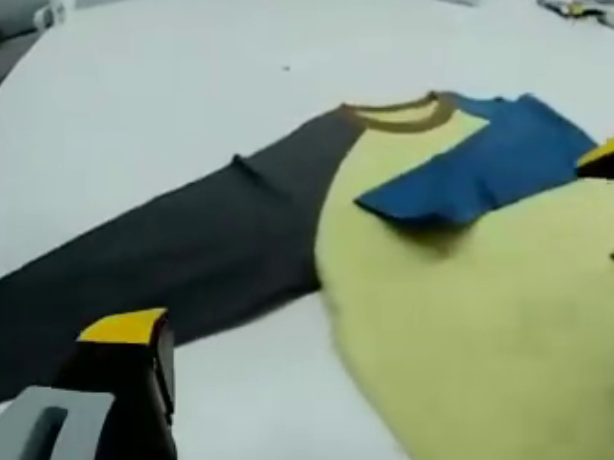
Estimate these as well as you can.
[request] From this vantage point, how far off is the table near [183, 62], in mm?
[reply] 495mm
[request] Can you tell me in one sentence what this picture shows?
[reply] A multicoloured long-sleeved shirt with a yellow body, one dark grey sleeve and one blue sleeve folded over its front lies on a white surface, with black and yellow gripper parts at the edges of the view.
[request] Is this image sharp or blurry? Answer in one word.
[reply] Blurry
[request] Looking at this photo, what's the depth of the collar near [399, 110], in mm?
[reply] 400mm
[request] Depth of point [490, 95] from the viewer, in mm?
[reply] 442mm
